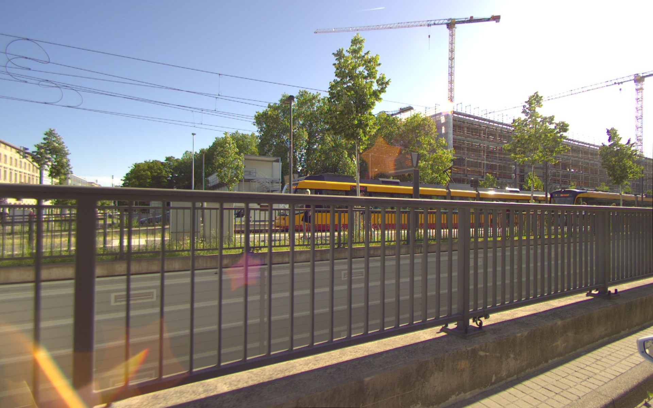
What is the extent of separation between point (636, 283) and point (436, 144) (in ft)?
182

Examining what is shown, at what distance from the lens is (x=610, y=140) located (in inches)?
812

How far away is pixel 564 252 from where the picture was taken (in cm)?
351

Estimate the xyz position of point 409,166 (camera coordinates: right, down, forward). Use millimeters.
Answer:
(3268, -1556, 13642)

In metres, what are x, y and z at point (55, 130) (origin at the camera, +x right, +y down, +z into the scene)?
(-15.37, -4.12, 18.84)

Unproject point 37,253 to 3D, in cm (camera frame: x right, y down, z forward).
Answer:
(-617, 95, 710)

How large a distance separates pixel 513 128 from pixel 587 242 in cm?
1414

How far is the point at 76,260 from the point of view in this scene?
593 cm

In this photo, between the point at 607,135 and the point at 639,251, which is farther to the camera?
the point at 607,135

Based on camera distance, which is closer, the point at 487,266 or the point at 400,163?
the point at 487,266

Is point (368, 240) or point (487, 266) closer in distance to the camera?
point (368, 240)

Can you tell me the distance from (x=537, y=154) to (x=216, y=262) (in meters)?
15.2

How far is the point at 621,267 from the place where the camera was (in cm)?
430

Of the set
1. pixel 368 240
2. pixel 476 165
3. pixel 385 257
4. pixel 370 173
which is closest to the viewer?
pixel 385 257

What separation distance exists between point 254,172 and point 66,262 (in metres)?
37.2

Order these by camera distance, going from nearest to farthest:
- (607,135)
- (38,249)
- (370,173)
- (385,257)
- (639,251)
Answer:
(639,251), (38,249), (385,257), (607,135), (370,173)

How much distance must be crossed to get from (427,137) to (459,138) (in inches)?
762

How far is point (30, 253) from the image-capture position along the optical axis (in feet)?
23.1

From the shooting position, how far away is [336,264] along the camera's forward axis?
28.3 ft

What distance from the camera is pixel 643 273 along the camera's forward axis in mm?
5018

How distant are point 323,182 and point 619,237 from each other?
15.8 metres

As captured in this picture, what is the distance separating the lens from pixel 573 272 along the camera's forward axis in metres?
3.66

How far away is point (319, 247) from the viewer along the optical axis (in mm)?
8383
